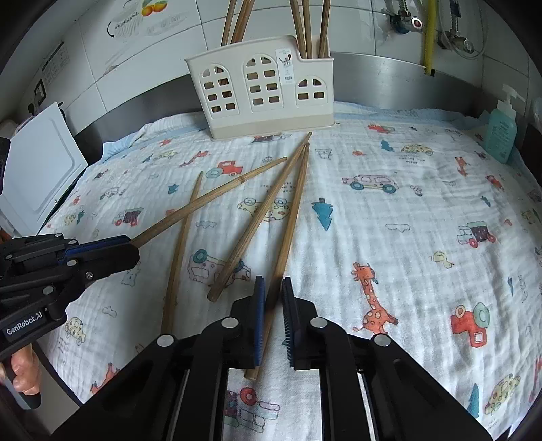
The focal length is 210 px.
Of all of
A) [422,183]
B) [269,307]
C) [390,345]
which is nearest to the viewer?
[390,345]

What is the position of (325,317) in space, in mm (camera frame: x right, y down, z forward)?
(33, 51, 114)

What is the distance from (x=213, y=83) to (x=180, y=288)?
0.25 metres

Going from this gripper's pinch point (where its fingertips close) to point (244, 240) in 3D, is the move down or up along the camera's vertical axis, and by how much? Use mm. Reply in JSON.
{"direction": "up", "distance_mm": 29}

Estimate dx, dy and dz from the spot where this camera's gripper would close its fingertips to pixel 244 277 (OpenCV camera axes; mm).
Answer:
(-19, -5, 10)

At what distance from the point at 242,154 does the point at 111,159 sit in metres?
0.38

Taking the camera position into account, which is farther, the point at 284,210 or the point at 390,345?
the point at 284,210

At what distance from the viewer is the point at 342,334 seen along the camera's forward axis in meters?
0.07

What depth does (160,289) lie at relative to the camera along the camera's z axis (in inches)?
5.59

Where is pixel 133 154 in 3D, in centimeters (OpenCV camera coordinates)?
(-29.0, -16.1, 35.1)

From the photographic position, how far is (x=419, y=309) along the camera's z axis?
0.335 feet

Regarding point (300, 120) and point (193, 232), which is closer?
point (193, 232)

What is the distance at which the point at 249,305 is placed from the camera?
93mm

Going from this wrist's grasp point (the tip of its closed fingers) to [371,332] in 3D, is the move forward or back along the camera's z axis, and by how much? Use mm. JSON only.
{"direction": "back", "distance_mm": 27}

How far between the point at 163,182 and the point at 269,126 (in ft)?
0.54

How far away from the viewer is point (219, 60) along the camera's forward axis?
192 millimetres

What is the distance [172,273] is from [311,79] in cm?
27.2

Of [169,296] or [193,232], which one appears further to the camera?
[193,232]

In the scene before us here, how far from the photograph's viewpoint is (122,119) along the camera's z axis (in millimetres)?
371

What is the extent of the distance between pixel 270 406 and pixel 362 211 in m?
0.16

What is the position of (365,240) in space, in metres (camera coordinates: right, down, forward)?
(0.071, 0.007, 0.144)

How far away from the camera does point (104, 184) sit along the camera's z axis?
29.6cm

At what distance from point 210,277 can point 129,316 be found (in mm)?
80

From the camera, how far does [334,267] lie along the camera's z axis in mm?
134

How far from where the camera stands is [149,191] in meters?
0.23

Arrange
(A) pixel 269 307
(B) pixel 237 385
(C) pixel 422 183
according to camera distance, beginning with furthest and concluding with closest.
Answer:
1. (C) pixel 422 183
2. (A) pixel 269 307
3. (B) pixel 237 385

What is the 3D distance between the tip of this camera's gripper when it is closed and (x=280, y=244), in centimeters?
3.6
